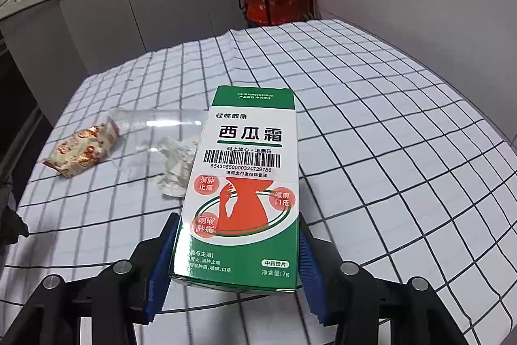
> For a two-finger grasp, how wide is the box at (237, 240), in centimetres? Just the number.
5.0
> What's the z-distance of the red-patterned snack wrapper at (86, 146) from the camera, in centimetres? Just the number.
27.7
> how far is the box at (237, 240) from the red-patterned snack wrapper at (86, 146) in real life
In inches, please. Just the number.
10.5
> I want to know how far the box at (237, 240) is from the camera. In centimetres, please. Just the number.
9.7
